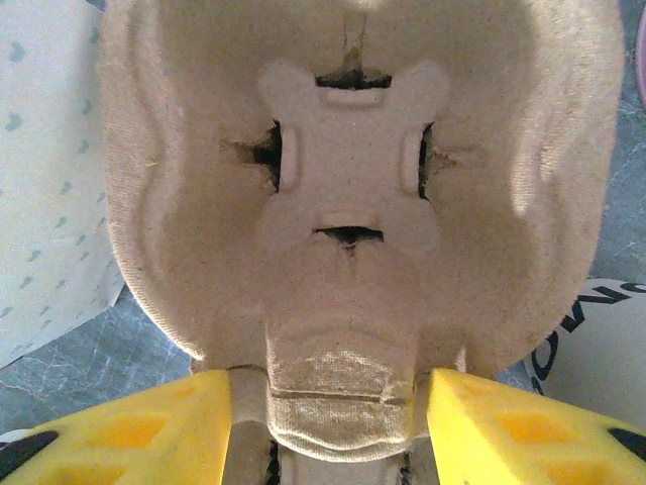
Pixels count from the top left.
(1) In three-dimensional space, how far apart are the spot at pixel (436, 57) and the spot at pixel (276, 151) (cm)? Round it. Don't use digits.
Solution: five centimetres
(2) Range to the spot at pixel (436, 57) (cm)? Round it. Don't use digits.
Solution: ten centimetres
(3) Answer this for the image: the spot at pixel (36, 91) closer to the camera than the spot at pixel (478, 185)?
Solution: yes
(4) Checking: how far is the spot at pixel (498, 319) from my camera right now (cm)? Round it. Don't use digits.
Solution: nine centimetres
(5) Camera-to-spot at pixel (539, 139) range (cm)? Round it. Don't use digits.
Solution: nine centimetres
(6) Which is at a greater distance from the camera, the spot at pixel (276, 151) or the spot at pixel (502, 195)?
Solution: the spot at pixel (276, 151)
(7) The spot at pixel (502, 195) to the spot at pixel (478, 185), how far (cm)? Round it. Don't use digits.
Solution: one centimetre
